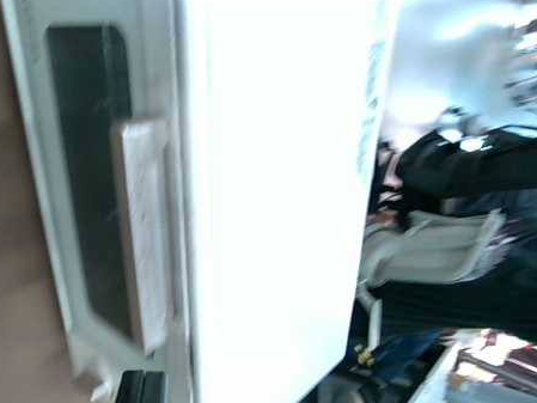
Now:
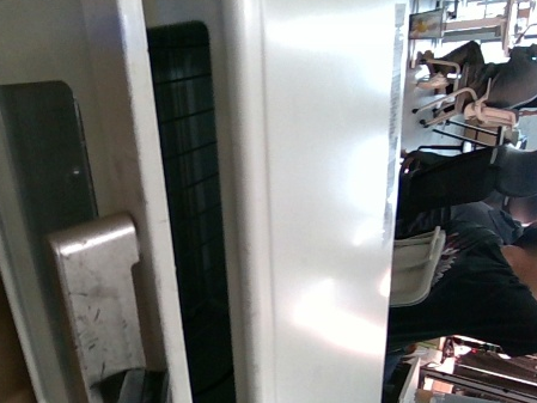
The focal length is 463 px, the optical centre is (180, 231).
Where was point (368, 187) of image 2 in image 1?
[331, 139]
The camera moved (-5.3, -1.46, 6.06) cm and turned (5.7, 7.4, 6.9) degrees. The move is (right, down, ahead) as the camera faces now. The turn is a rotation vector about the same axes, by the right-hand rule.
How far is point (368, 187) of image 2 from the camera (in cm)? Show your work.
Same point in image 1: (331, 139)
Lens distortion: small
Corrected for the turn = (331, 139) rotated by (-5.7, -7.4, -6.9) degrees = (257, 175)
Parallax in x = 257 − 368 = -111 px
Pixels from centre = 257 − 180 = 77 px
Depth = (focal length × move right − pixels from centre × move ahead) ÷ parallax = (463 × (-5.3) − 77 × 6.06) ÷ (-111) = (-2453.9 − 466.62) ÷ (-111) = -2920.52 ÷ (-111) = 26.3 cm
